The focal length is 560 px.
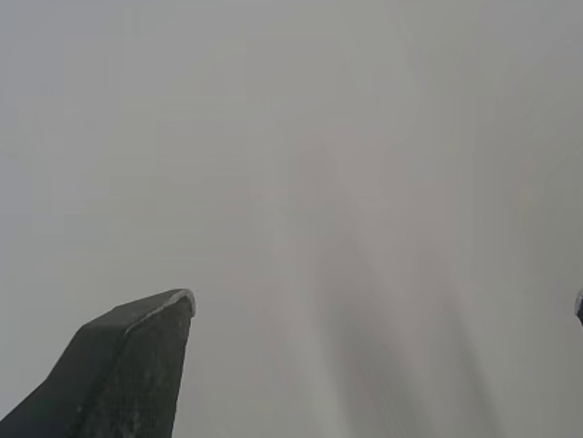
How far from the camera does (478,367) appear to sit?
5.69 inches

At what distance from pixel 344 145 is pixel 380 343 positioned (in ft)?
0.208

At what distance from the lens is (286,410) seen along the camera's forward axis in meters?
0.159

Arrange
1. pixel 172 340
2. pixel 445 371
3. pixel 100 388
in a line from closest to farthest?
1. pixel 100 388
2. pixel 172 340
3. pixel 445 371

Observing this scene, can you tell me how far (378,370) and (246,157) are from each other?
83mm

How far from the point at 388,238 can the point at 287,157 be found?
0.146 feet

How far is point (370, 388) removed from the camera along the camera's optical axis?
15.3cm

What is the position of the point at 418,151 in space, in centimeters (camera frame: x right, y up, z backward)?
(3.9, 2.1, -17.0)

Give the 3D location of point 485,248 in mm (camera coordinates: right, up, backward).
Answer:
(55, -8, -154)

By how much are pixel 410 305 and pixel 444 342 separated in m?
0.014

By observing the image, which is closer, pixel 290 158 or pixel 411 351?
pixel 411 351

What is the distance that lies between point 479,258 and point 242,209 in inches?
3.03

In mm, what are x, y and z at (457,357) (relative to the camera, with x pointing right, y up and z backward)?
(46, -38, -148)

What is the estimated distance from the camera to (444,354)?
5.87 inches

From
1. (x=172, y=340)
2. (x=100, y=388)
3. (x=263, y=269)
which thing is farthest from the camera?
(x=263, y=269)

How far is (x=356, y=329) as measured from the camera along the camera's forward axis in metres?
0.160

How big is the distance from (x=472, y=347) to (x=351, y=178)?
2.48 inches

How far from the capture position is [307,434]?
0.508ft

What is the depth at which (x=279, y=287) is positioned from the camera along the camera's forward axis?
172mm

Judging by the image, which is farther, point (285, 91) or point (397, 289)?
point (285, 91)

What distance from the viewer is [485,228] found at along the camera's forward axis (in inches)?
6.11

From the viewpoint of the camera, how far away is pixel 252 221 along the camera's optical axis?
0.182m

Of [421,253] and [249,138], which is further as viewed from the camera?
[249,138]
